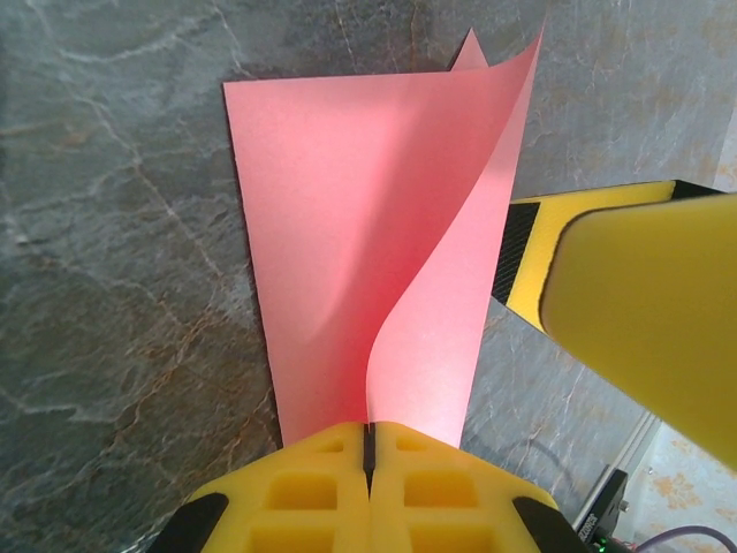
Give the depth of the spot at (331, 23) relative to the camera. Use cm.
~8.0 centimetres
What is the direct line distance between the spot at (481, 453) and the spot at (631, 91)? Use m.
~0.173 metres
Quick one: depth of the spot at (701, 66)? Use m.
~0.289 metres
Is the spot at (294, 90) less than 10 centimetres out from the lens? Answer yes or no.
yes
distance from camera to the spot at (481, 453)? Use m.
~0.177 metres
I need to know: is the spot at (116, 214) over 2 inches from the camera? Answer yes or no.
yes
